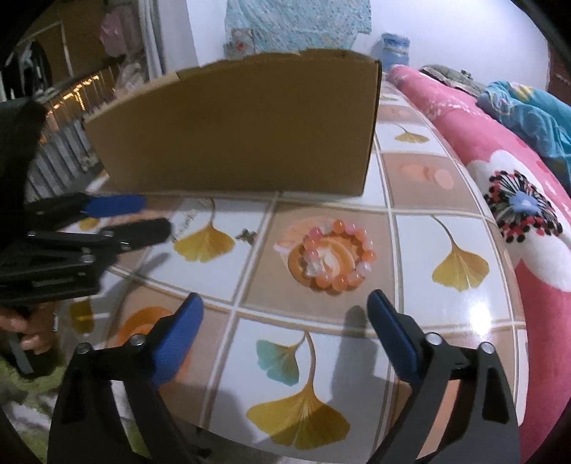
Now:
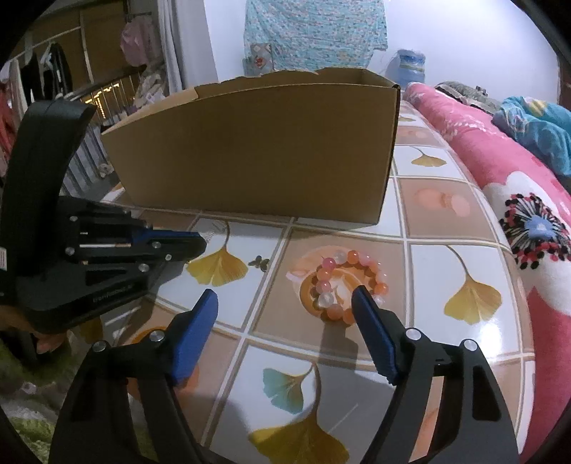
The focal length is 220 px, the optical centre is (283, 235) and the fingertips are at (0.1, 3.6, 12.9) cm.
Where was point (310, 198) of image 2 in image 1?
[294, 171]
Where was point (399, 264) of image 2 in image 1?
[385, 233]
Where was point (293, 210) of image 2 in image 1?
[277, 185]
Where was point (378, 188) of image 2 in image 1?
[361, 160]
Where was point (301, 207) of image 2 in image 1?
[285, 181]
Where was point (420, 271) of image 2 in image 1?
[406, 240]
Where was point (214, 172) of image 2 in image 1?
[197, 151]
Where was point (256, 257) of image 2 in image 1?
[243, 230]
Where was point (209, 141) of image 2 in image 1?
[191, 120]
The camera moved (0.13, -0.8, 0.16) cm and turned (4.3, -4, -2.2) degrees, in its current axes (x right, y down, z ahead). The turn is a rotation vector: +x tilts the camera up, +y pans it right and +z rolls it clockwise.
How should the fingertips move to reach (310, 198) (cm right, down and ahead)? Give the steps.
In image 1: (294, 171)
Lens distortion: small
With the camera's turn undone = (294, 171) rotated by (-4.3, 4, 2.2) degrees = (311, 189)
Shift in y = 189 - 198 = -9 px, too small to triangulate
Depth by eye ~ 17.2 cm
Right of the camera = (x - centre x) * depth / focal length = (310 - 283) * 17.2 / 220 = 2.1 cm
Down from the camera = (y - centre y) * depth / focal length = (198 - 235) * 17.2 / 220 = -2.9 cm
Offset = (right, down, depth) - fingertips = (2.1, -2.9, 17.2) - (0.1, 3.6, 12.9) = (2.0, -6.5, 4.3) cm
Is that point where the fingertips would close? no
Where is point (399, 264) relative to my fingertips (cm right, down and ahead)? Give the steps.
In image 1: (385, 233)
Lens distortion: too large to triangulate
Depth by eye ~ 14.1 cm
Right of the camera ~ 8.4 cm
Down from the camera ~ 2.1 cm
Offset = (right, down, depth) - fingertips = (8.4, 2.1, 14.1) - (0.1, 3.6, 12.9) = (8.3, -1.5, 1.2) cm
Is that point where the fingertips would close? no
